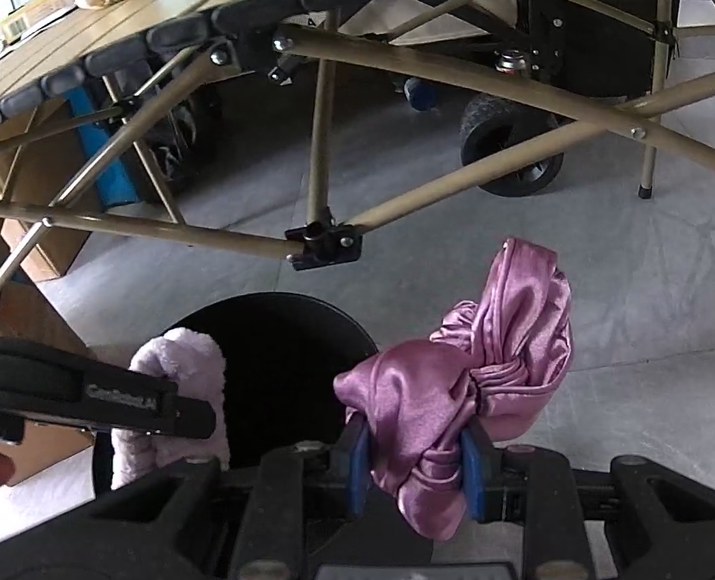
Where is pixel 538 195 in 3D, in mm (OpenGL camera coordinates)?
(301, 160, -804)

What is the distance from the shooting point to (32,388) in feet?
0.43

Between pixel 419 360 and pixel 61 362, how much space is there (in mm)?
107

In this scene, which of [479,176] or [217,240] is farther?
[217,240]

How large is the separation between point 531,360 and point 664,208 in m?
0.73

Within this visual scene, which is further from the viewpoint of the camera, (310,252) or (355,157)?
(355,157)

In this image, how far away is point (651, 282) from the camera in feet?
2.06

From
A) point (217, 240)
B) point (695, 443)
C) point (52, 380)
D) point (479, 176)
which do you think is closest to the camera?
point (52, 380)

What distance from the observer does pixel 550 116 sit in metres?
0.69

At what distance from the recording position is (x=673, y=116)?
2.948 feet

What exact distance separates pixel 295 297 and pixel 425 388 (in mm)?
248

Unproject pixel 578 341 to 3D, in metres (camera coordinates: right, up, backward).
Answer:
(0.279, -0.064, -0.598)

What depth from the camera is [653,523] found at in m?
0.06

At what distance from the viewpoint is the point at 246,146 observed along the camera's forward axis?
1.16 meters

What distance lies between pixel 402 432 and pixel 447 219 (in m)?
0.71

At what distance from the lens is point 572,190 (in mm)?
794

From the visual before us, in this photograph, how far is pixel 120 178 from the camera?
1.07m

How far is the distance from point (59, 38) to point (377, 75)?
109.8 cm

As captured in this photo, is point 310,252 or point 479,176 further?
point 310,252

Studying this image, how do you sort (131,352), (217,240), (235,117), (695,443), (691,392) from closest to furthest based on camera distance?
(217,240)
(695,443)
(691,392)
(131,352)
(235,117)

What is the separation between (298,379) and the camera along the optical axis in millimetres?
432

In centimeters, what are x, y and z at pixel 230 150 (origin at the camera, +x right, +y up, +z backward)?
(-31.1, 33.3, -116.7)

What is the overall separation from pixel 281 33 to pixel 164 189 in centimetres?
68.9
